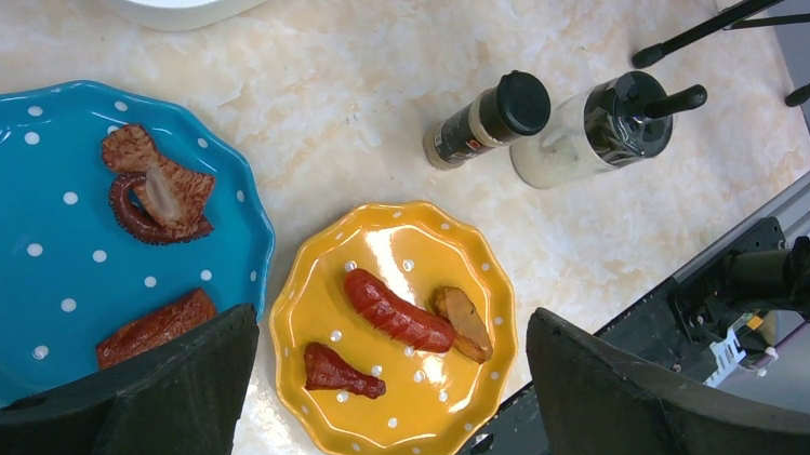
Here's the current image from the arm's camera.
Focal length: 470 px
Q: To crop this photo so the red sausage stays in but the shaker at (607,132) is cut off, which side should I trim from, right or left? Return JSON.
A: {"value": "right"}
Q: If the red sausage were tagged 'large' and the yellow plate at (400,431) tagged 'small', would the tags be wrong? Return JSON.
A: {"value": "yes"}
Q: Centered and lined up on top of the yellow plate at (400,431), would the red sausage extend past both ends of it? Return JSON.
A: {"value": "no"}
Q: Looking at a transparency of this image from its reverse side, is the shaker to the right or left? Return JSON.
A: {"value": "left"}
Q: Which way should the blue plate at (40,276) slide to get closer to the centre of the photo, left or right? Return JSON.
A: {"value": "right"}
